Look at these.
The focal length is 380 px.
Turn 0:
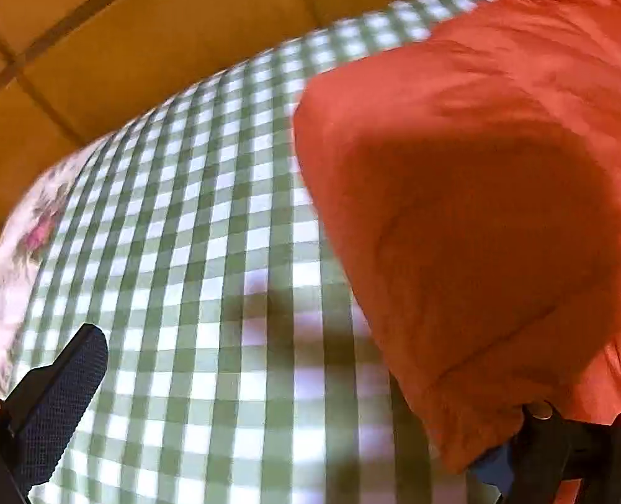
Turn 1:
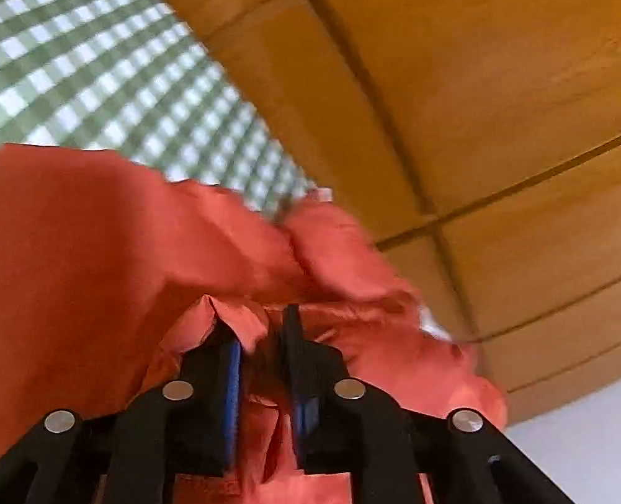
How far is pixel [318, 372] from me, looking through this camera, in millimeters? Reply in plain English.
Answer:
Its depth is about 89 millimeters.
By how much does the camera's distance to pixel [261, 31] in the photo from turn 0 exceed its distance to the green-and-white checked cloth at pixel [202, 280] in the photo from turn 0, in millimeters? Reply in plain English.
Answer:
114 millimeters farther.
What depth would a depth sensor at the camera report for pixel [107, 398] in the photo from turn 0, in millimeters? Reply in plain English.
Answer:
Estimated at 205 millimeters.
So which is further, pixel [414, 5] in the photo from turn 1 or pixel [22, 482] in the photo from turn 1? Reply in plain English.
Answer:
Pixel [414, 5] in the photo from turn 1 is more distant.
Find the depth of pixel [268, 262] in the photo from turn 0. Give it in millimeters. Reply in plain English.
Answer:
Looks like 224 millimeters.
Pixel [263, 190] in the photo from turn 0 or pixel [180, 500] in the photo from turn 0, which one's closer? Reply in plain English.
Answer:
pixel [180, 500] in the photo from turn 0
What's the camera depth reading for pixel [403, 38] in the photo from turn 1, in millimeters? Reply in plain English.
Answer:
It's roughly 361 millimeters from the lens.
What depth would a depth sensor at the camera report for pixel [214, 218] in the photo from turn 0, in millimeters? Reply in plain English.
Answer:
Close to 258 millimeters.
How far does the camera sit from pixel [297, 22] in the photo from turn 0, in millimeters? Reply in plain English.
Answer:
Roughly 343 millimeters from the viewpoint.
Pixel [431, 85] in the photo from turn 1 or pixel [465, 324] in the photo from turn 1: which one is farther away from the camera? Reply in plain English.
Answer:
That's pixel [465, 324] in the photo from turn 1.
